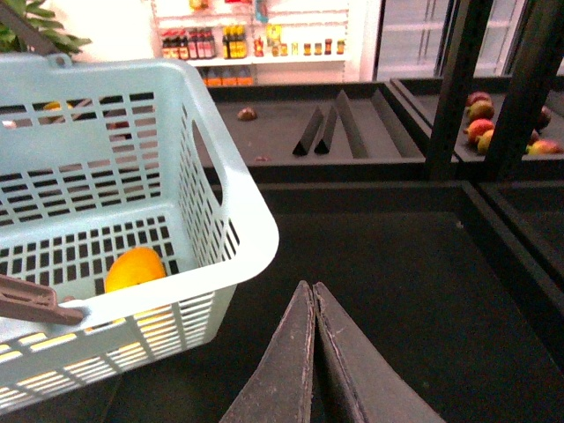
Query: What's the z-distance of point <168, 126> from the camera (cm)?
Result: About 40.4 cm
Query: What's the z-distance of point <226, 144> from the camera (cm)?
Result: About 29.0 cm
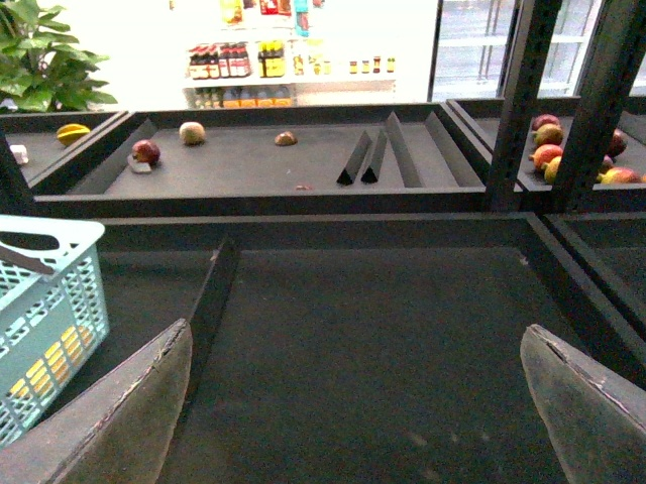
Query: What's the z-distance of point <512, 113> from the camera (cm)?
Result: About 73.7 cm
Query: What's the z-distance of point <611, 178> from the camera (cm)?
Result: About 95.7 cm
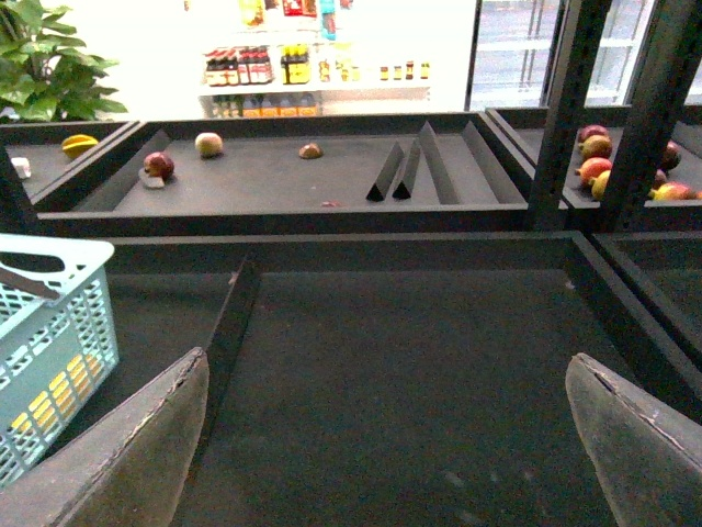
Query: What's the z-distance of point <562, 153> from the camera (cm)?
Result: About 76.7 cm
Query: What's the z-distance of point <613, 213> from the camera (cm)?
Result: About 81.3 cm
